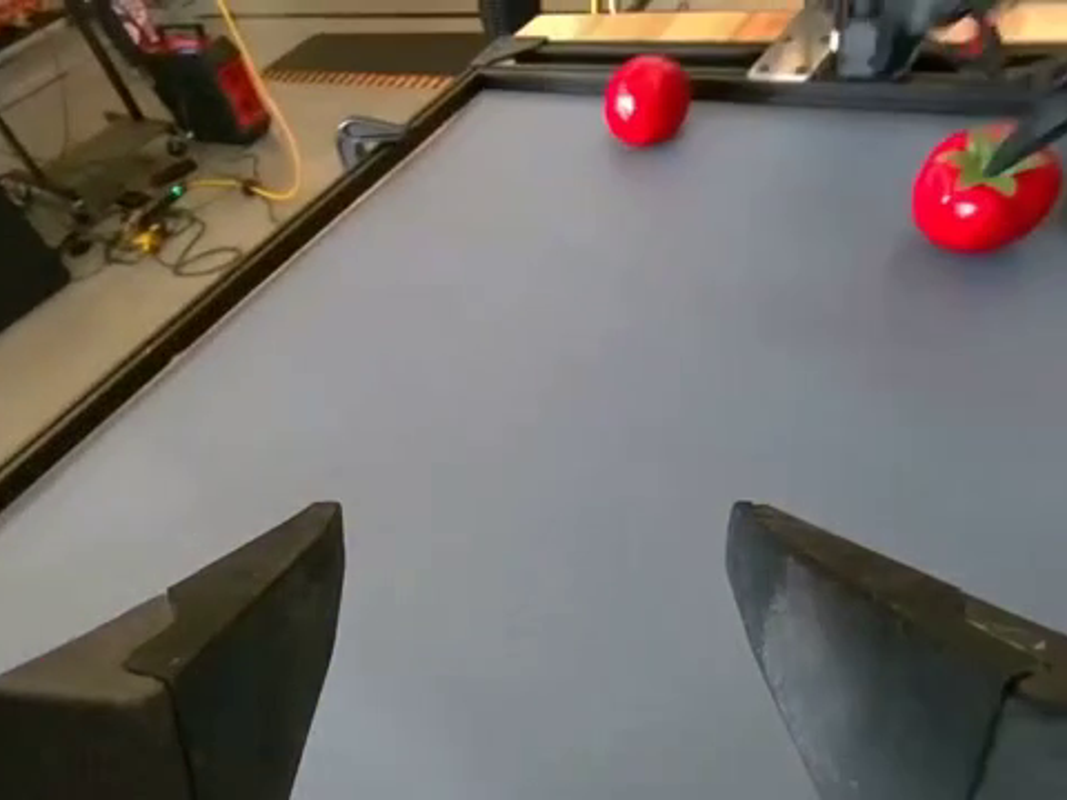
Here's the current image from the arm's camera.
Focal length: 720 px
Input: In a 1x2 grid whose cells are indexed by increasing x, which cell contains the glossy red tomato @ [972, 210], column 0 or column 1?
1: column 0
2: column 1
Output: 2
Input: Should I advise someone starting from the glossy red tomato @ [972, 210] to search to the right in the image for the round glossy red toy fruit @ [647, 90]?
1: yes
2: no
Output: 2
